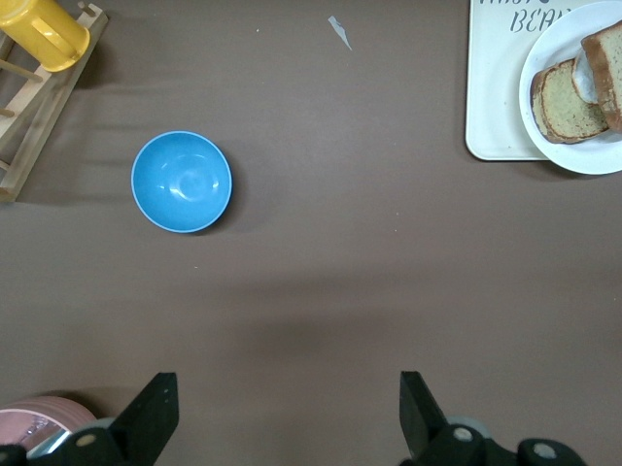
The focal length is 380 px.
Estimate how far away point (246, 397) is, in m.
0.587
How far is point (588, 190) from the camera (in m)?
0.553
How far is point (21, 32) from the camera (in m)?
0.437
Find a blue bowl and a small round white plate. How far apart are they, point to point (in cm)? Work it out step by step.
Blue bowl: at (180, 172), depth ~ 53.8 cm
Small round white plate: at (597, 155), depth ~ 52.9 cm
Difference across the image ~ 59.4 cm
Depth difference = 53.8 - 52.9 = 0.9 cm
Straight-line distance = sqrt(difference across the image**2 + depth difference**2) = sqrt(59.4**2 + 0.9**2) = 59.4 cm
